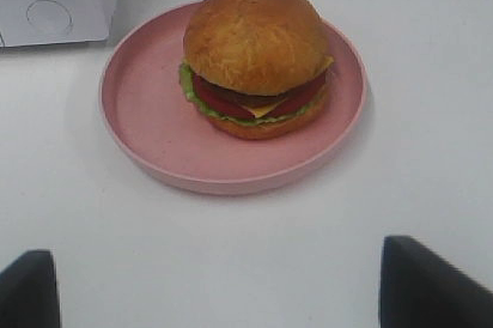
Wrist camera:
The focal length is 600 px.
If you want to line up with the pink plate at pixel [147, 119], is it a left or a right move?

Left

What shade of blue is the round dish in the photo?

The round dish is pink, not blue.

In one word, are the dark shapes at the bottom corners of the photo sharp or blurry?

Blurry

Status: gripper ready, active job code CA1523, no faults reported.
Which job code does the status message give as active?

Job code CA1523

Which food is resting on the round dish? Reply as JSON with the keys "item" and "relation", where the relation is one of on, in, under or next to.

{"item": "burger", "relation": "on"}

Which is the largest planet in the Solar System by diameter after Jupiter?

Saturn

